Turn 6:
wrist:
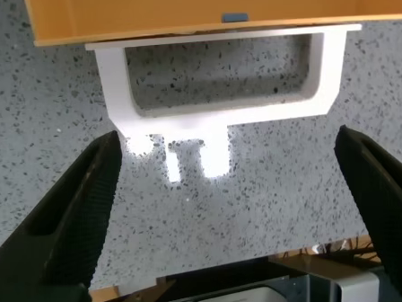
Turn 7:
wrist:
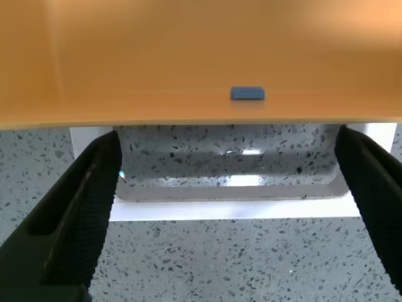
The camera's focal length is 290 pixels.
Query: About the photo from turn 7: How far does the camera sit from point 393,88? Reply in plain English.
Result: The camera is 158 millimetres from point 393,88.
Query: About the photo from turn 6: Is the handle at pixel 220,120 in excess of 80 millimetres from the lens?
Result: Yes
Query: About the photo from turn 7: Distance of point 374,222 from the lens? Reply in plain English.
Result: Depth: 92 millimetres.
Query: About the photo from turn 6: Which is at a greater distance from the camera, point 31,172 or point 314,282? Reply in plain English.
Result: Probably point 314,282.
